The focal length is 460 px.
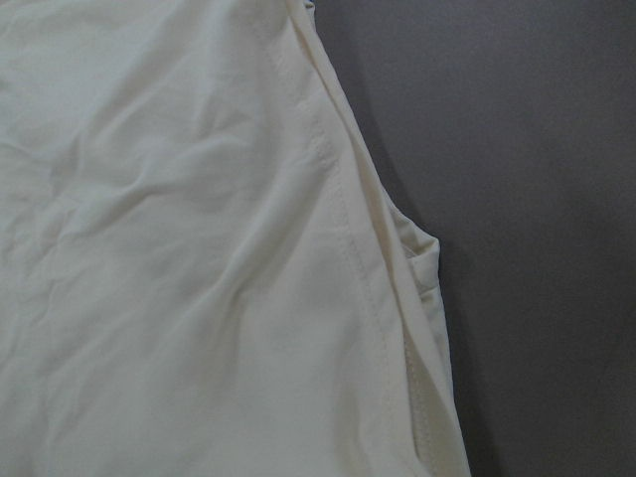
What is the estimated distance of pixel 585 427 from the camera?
200 mm

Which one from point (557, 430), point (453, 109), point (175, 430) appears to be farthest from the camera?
point (175, 430)

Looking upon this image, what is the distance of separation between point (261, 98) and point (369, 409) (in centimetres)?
17.1

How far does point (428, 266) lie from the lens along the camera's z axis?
0.220 meters

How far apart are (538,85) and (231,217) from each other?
16.6 centimetres

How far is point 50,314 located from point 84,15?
19.4cm

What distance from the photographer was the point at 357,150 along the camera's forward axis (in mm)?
236

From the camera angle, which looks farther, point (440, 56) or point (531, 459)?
point (440, 56)

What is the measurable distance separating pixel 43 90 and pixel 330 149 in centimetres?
19.8

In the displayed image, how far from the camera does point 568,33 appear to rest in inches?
8.49

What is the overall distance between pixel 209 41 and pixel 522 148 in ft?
0.588

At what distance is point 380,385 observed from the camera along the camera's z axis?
217mm

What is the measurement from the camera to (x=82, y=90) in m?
0.284

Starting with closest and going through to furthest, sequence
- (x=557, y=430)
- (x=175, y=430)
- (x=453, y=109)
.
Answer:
1. (x=557, y=430)
2. (x=453, y=109)
3. (x=175, y=430)

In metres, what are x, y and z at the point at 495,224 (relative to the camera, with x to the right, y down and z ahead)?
(0.084, -0.006, 0.219)

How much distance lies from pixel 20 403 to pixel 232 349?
0.159 m

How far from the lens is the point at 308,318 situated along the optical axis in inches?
9.12

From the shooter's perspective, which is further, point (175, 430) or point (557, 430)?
point (175, 430)

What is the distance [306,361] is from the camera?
0.230 metres

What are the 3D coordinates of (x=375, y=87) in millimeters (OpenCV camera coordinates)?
(30, -79, 243)

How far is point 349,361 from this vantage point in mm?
223

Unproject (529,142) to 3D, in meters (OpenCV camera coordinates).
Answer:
(0.099, -0.045, 0.217)

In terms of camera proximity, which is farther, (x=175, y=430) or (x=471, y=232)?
(x=175, y=430)
